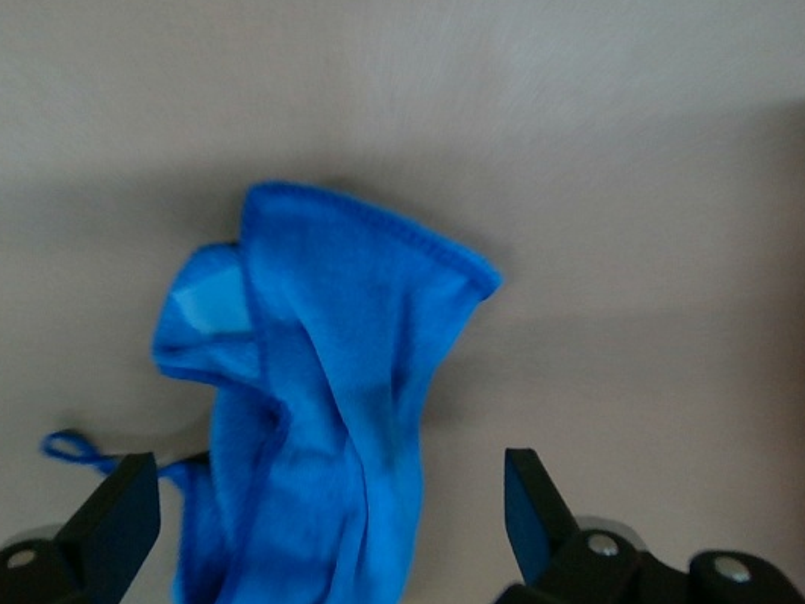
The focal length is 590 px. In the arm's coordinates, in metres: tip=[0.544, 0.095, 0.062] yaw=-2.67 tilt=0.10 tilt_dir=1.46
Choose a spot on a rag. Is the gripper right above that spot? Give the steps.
Rag: pixel (320, 396)
Going straight down, the gripper lands at: (343, 405)
Offset right in the image ≈ -0.008 m
Offset up in the image ≈ 0.000 m
Image right, in the arm's axes = (cos(yaw), sin(yaw)) = (cos(-2.67), sin(-2.67)) = (-0.891, -0.454)
Image up, in the arm's axes = (-sin(yaw), cos(yaw)) = (0.454, -0.891)
Move = offset right × image right + offset up × image up = -0.008 × (-0.891, -0.454) + 0.000 × (0.454, -0.891) = (0.007, 0.004) m
New position = tip + move = (0.544, 0.095) + (0.007, 0.004) = (0.551, 0.099) m
Length of the move = √(0.007² + 0.004²) = 0.008 m
Lined up (within 0.02 m)? 0.008 < 0.02, so yes
